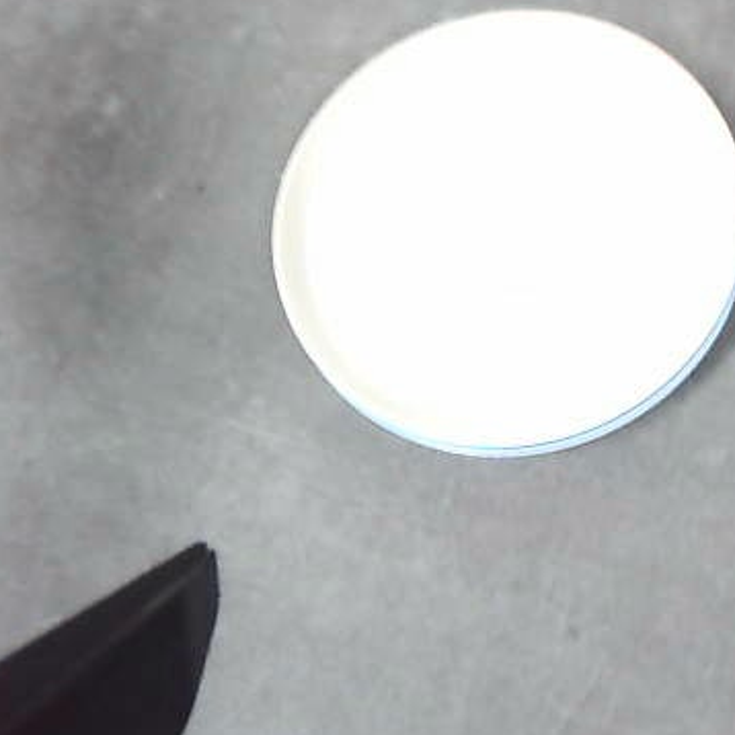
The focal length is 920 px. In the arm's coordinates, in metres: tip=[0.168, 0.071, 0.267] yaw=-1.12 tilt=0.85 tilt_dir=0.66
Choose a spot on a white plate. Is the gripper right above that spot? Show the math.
White plate: pixel (514, 208)
Going straight down, the gripper lands at: (637, 719)
Error right in the picture ≈ -0.041 m
Error up in the picture ≈ 0.221 m
Picture right, in the arm's axes = (cos(yaw), sin(yaw)) = (cos(-1.12), sin(-1.12)) = (0.436, -0.900)
Picture up, in the arm's axes = (-sin(yaw), cos(yaw)) = (0.900, 0.436)
Move = error right × picture right + error up × picture up = -0.041 × (0.436, -0.900) + 0.221 × (0.900, 0.436) = (0.181, 0.133) m
New position = tip + move = (0.168, 0.071) + (0.181, 0.133) = (0.349, 0.204) m
Distance to move = √(0.181² + 0.133²) = 0.225 m
Lined up (within 0.02 m)? 0.225 ≥ 0.02, so no
